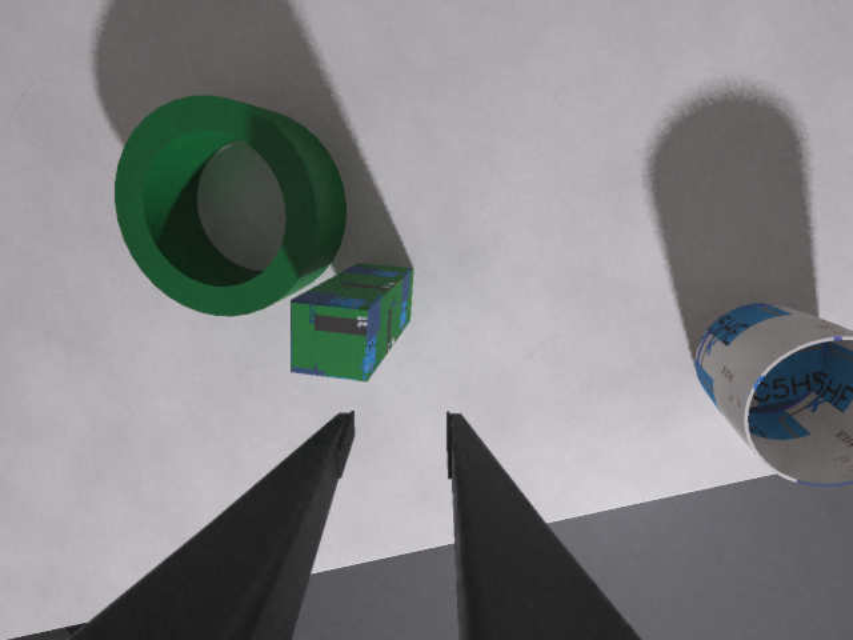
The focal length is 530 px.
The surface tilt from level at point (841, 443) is 89°.
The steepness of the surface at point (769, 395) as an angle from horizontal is 0°.
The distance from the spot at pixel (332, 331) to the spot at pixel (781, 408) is 25 centimetres.
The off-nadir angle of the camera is 17°.
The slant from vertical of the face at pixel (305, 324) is 90°.
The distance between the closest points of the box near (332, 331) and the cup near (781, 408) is 16 centimetres.
